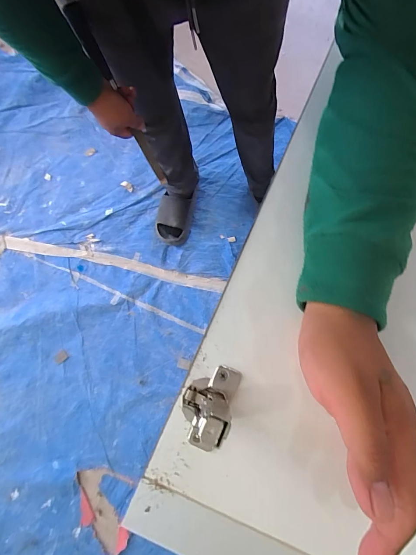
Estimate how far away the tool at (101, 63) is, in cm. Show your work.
Opposite edges: (69, 3), (160, 183)
Actual size across the line of sight ~ 39.0 cm
Size in the image = sqrt((160 - 69)**2 + (183 - 3)**2) = 202 px
Focal length ~ 320 px
Distance = focal length * actual size / size in the image = 320 * 39.0 / 202 = 61.8 cm
